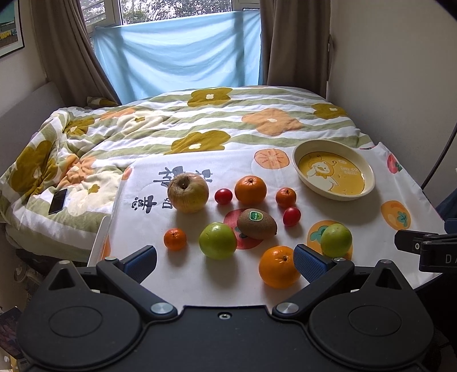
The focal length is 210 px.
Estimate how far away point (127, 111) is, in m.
1.10
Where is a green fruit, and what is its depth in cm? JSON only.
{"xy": [218, 239], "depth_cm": 29.7}
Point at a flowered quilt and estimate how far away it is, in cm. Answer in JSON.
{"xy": [81, 151], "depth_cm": 92.4}
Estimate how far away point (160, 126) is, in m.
1.03
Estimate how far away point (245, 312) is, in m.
0.06
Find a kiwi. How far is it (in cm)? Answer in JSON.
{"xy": [256, 224], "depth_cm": 32.5}
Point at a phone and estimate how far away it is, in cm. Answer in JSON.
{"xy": [57, 202], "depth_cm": 68.6}
